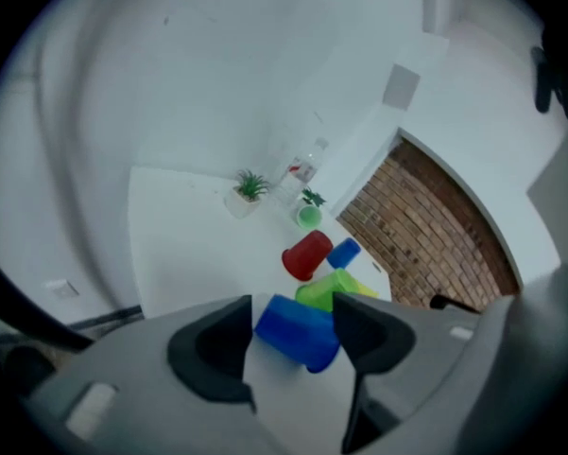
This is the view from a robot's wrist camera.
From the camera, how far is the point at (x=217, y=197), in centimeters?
27.8 centimeters
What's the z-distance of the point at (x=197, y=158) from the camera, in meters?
0.270 meters
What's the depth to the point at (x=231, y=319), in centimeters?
6.5 centimeters
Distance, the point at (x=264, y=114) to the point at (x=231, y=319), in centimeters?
39.7 centimeters
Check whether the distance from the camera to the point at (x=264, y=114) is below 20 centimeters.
Nope
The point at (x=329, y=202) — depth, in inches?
30.3 inches
